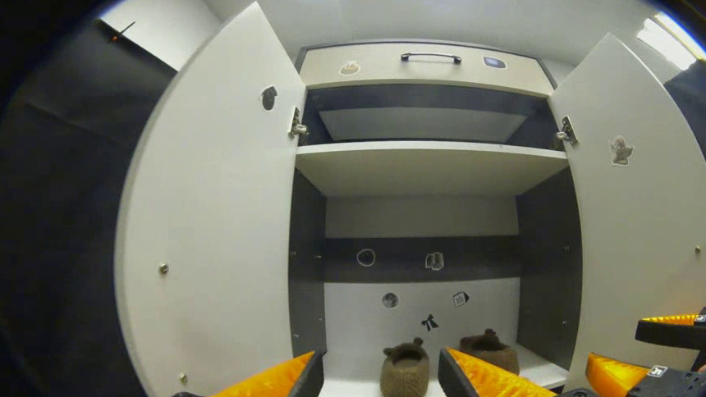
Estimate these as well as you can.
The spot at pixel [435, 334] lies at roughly 50.0 centimeters from the camera.
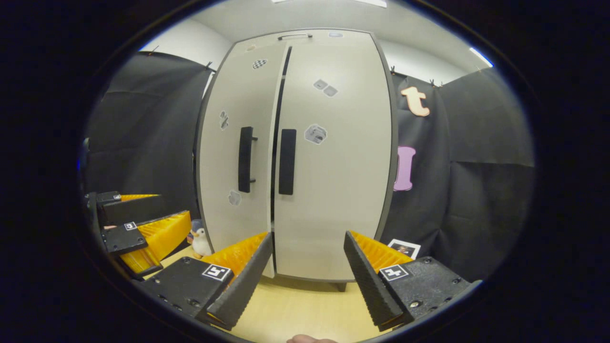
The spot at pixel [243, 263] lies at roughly 8.5 centimeters from the camera.
